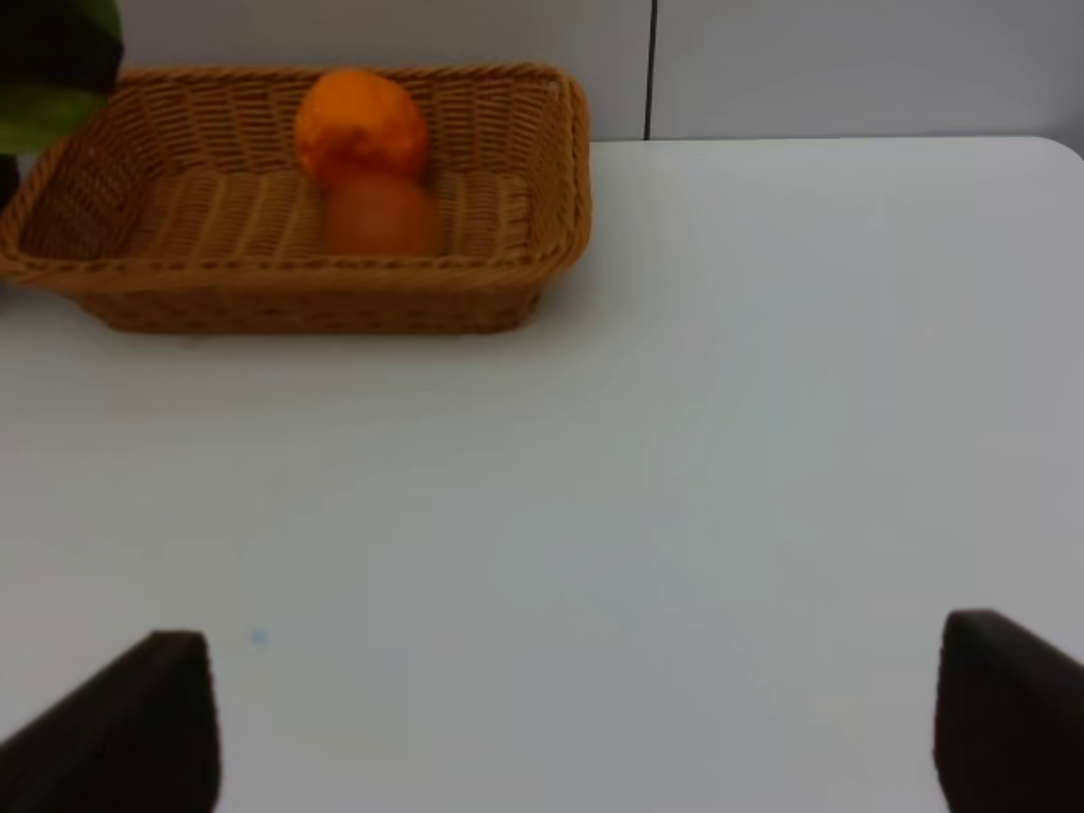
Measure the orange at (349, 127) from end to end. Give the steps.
True size ≈ 7.2 cm
Opposite edges: (296, 133), (424, 120)
Size in the image = √((424 − 296)² + (133 − 120)²) = 129 px
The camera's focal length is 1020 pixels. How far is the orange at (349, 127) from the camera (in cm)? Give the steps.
Depth = focal length × true size / size in the image = 1020 × 7.2 / 129 = 56.9 cm
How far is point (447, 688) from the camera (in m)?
0.411
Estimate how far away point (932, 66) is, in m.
0.642
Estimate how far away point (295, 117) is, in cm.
62.9
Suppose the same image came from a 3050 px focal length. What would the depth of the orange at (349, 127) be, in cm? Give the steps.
Depth = focal length × true size / size in the image = 3050 × 7.2 / 129 = 170.2 cm
